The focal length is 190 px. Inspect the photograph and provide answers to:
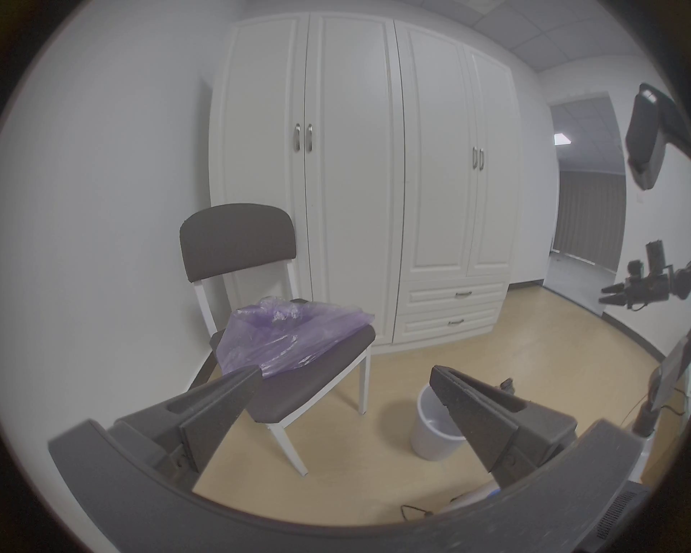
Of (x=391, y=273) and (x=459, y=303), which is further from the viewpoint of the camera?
(x=459, y=303)

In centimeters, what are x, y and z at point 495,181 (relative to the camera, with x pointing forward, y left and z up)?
(72.7, -77.3, 48.9)

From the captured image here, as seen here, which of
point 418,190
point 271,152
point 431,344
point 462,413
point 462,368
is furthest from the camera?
point 431,344

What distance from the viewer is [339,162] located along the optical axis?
0.64 meters

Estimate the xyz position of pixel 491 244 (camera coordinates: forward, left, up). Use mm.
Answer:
(846, -793, 175)

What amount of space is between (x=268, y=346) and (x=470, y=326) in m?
1.17

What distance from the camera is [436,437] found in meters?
0.37

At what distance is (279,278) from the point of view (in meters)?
0.76

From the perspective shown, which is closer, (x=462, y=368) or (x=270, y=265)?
(x=270, y=265)

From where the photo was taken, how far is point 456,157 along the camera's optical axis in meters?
0.67

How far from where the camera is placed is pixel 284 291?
0.79m

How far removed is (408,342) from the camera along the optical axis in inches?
39.18

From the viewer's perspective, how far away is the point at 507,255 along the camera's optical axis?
88.3 cm

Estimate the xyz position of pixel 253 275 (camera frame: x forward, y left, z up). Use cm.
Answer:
(74.4, 39.2, 0.7)

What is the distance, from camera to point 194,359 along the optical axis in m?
0.70

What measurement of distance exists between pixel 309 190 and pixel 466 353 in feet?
3.91

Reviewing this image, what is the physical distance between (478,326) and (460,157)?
100.0 centimetres

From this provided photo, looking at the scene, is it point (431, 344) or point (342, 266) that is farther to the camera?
point (431, 344)

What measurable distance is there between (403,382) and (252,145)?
1.21 metres

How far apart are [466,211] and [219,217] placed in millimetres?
1006

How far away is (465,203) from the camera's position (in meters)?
0.75

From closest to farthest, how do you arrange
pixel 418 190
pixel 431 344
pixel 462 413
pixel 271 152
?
1. pixel 462 413
2. pixel 271 152
3. pixel 418 190
4. pixel 431 344

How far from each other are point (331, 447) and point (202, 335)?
81.7 cm
